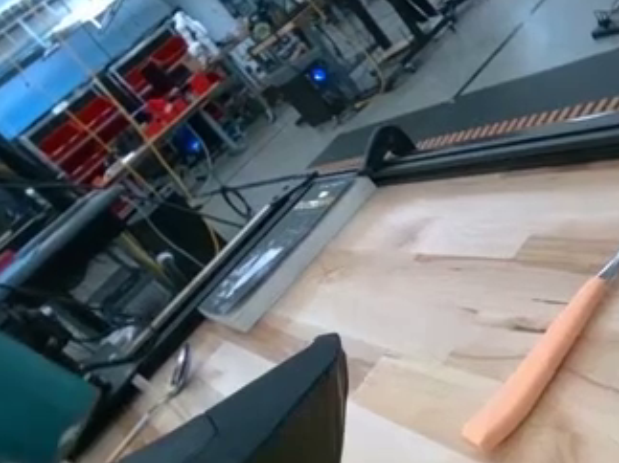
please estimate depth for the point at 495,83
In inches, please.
144.4 in.
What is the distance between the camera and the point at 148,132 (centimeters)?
510.6 cm.
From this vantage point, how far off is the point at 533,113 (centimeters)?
294.0 cm.
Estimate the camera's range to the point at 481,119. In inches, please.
133.0 in.
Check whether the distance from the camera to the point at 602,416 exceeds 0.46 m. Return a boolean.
False
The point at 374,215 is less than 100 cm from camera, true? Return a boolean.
True
